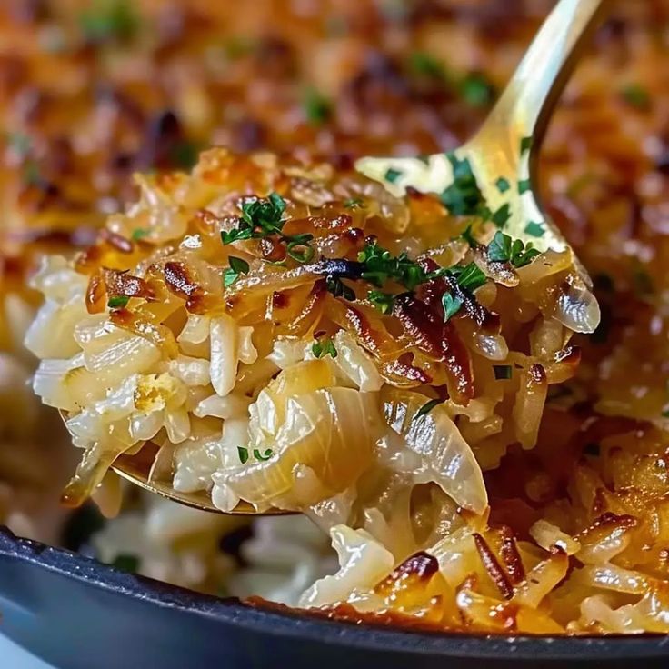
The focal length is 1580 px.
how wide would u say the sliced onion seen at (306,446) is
Just about 1.4 centimeters.

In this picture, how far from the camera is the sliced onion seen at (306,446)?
Close to 18.4 centimeters.

